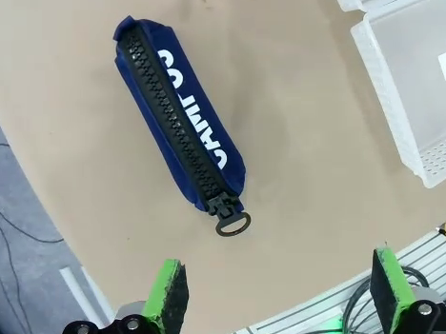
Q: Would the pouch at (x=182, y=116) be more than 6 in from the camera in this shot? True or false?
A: true
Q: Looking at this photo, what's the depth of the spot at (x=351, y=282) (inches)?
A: That's 25.1 in.
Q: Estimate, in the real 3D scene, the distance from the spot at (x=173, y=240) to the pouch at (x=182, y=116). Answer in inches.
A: Close to 7.8 in.
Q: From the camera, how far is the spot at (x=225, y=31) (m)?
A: Looks like 0.376 m.
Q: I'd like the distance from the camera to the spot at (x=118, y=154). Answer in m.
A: Maybe 0.415 m.
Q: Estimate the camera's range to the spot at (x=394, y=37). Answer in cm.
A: Estimated at 37.3 cm.
